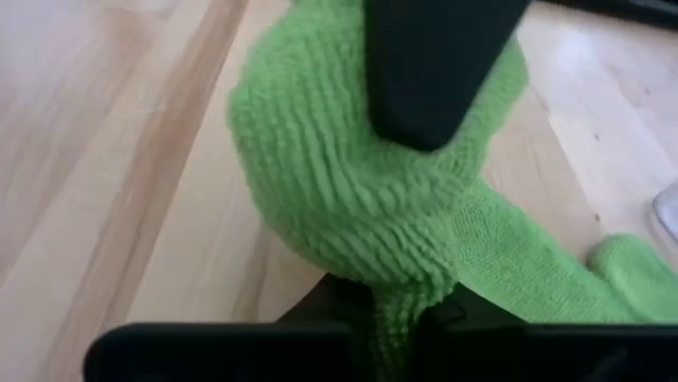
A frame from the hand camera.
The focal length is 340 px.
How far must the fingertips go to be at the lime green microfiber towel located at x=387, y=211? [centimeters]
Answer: 4.4cm
